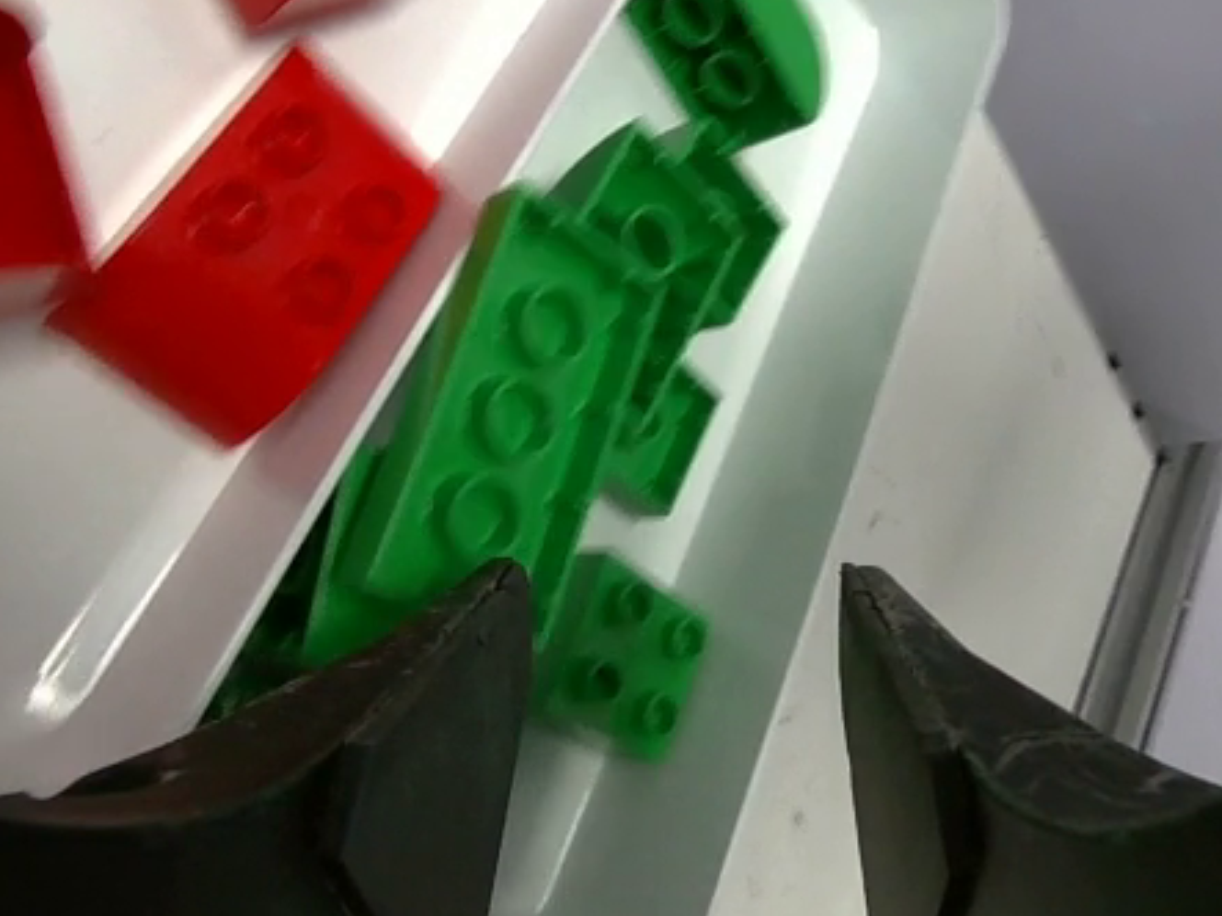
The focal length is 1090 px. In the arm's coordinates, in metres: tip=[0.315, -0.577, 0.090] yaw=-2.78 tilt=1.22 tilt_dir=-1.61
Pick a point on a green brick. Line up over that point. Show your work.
Green brick: pixel (495, 467)
Going straight down, the gripper lands at: (412, 599)
Error right in the image ≈ -0.010 m (measured in the arm's xy plane; from this camera angle, the point appears right of the landing spot)
Error up in the image ≈ 0.019 m
Image right, in the arm's axes = (cos(yaw), sin(yaw)) = (cos(-2.78), sin(-2.78)) = (-0.935, -0.354)
Image up, in the arm's axes = (-sin(yaw), cos(yaw)) = (0.354, -0.935)
Move = error right * image right + error up * image up = -0.010 * (-0.935, -0.354) + 0.019 * (0.354, -0.935) = (0.016, -0.014) m
New position = tip + move = (0.315, -0.577) + (0.016, -0.014) = (0.331, -0.591) m
Length of the move = sqrt(0.016^2 + (-0.014)^2) = 0.021 m
Lined up before the move (within 0.02 m)? 0.021 >= 0.02, so no
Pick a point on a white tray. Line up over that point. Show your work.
White tray: pixel (70, 558)
Going straight down, the gripper lands at: (412, 599)
Error right in the image ≈ -0.057 m
Error up in the image ≈ 0.003 m
Image right, in the arm's axes = (cos(yaw), sin(yaw)) = (cos(-2.78), sin(-2.78)) = (-0.935, -0.354)
Image up, in the arm's axes = (-sin(yaw), cos(yaw)) = (0.354, -0.935)
Move = error right * image right + error up * image up = -0.057 * (-0.935, -0.354) + 0.003 * (0.354, -0.935) = (0.054, 0.017) m
New position = tip + move = (0.315, -0.577) + (0.054, 0.017) = (0.369, -0.560) m
Length of the move = sqrt(0.054^2 + 0.017^2) = 0.057 m
Lined up before the move (within 0.02 m)? 0.057 >= 0.02, so no
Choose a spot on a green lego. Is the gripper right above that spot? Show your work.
Green lego: pixel (726, 28)
Going straight down, the gripper lands at: (412, 599)
Error right in the image ≈ 0.055 m
Error up in the image ≈ 0.126 m
Image right, in the arm's axes = (cos(yaw), sin(yaw)) = (cos(-2.78), sin(-2.78)) = (-0.935, -0.354)
Image up, in the arm's axes = (-sin(yaw), cos(yaw)) = (0.354, -0.935)
Move = error right * image right + error up * image up = 0.055 * (-0.935, -0.354) + 0.126 * (0.354, -0.935) = (-0.007, -0.137) m
New position = tip + move = (0.315, -0.577) + (-0.007, -0.137) = (0.308, -0.714) m
Length of the move = sqrt((-0.007)^2 + (-0.137)^2) = 0.137 m
Lined up (within 0.02 m)? 0.137 >= 0.02, so no
